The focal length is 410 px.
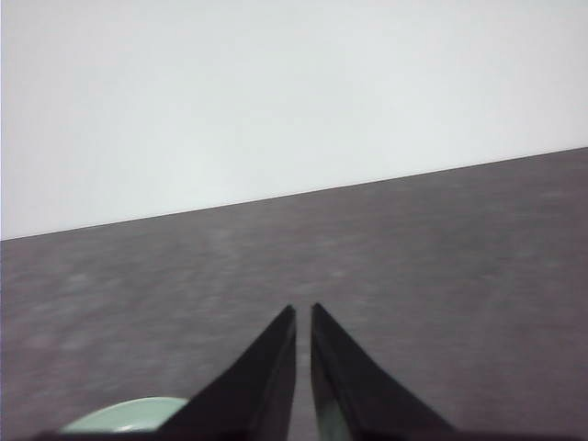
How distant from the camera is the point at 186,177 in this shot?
76.2 centimetres

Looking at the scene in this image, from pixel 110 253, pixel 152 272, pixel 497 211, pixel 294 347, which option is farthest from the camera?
pixel 110 253

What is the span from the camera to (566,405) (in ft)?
0.971

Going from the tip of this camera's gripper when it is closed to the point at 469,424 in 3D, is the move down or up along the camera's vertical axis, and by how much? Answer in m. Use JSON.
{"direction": "down", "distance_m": 0.118}

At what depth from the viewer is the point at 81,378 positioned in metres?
0.429

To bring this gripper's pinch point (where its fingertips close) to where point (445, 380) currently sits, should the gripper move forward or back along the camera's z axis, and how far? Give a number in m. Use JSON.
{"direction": "forward", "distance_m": 0.213}

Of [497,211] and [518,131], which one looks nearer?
[497,211]

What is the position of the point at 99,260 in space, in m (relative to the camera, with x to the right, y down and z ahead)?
(-0.329, 0.067, 0.679)

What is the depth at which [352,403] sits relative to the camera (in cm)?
7.3

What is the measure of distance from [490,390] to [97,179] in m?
0.731

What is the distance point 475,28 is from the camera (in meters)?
0.601

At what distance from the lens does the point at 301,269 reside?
52.8 cm

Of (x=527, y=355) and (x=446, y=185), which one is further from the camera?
(x=446, y=185)

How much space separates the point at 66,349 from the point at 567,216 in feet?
2.026

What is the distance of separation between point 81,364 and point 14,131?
0.516 meters

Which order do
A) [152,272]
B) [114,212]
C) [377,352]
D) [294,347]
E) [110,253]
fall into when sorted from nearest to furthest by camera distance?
[294,347], [377,352], [152,272], [110,253], [114,212]

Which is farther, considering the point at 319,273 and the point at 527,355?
the point at 319,273

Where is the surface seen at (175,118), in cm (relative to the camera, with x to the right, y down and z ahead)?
(-21.4, -17.1, 70.9)

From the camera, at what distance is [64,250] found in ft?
2.466

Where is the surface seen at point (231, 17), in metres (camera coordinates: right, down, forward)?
(-0.104, -0.302, 0.624)

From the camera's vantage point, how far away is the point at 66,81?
0.695 metres

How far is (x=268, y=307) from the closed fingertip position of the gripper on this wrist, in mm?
358

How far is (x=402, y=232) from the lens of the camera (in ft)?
1.835

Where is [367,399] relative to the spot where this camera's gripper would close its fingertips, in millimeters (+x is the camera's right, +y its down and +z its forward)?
(11, 2, -49)

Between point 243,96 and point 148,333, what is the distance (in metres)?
0.396

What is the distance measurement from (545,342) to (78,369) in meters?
0.456

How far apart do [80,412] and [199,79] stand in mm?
498
